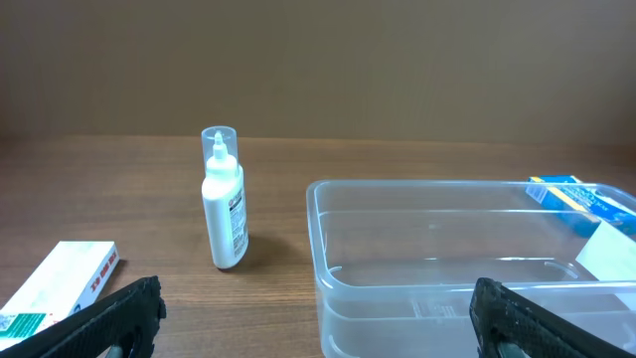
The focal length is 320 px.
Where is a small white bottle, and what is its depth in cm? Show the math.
Location: (224, 213)
Edges: (218, 126), (228, 268)
Span in pixels = sqrt((228 - 218)**2 + (268 - 126)**2) = 142 px
Physical span ~ 14.1 cm
Depth = focal length * physical span / span in pixels = 320 * 14.1 / 142 = 31.8 cm
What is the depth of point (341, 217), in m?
0.314
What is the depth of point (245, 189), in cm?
46.3
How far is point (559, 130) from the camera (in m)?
0.660
